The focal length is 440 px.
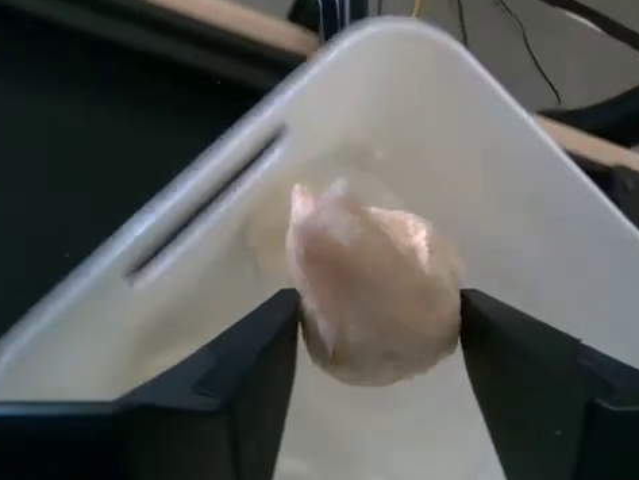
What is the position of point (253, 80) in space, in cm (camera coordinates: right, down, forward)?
(-2.6, -6.4, 18.0)

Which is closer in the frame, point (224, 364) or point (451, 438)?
point (224, 364)

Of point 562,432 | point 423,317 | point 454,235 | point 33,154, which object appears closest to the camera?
point 562,432

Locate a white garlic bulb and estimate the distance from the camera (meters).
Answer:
(370,287), 0.103 meters

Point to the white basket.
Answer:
(553, 254)

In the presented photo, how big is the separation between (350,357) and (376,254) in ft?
0.082

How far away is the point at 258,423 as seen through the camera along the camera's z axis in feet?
0.238

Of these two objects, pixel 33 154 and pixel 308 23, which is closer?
pixel 33 154

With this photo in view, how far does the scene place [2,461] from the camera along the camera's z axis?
0.119 ft

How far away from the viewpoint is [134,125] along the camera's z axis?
17.6cm

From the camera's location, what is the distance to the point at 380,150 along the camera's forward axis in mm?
188

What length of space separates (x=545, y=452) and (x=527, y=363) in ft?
0.046

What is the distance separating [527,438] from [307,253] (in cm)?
5.9

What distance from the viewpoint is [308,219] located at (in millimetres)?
107

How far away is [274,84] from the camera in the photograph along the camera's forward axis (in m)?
0.182

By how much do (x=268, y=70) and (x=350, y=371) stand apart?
0.131m

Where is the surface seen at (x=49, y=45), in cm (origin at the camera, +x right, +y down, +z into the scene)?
(-10.2, -7.3, 17.1)

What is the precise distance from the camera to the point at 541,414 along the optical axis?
0.068 metres

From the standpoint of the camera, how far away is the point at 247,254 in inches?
6.78
